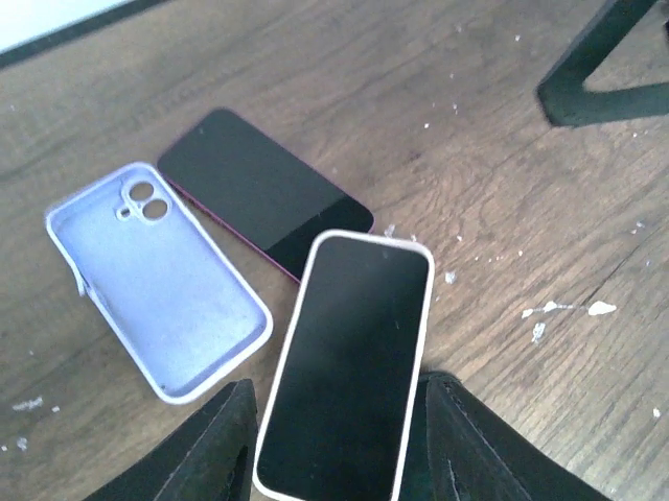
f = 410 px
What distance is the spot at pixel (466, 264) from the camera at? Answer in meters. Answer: 0.280
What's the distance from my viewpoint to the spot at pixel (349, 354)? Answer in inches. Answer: 9.0
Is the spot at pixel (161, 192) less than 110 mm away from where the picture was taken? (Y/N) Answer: N
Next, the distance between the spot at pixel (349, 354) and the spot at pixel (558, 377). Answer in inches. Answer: 5.4
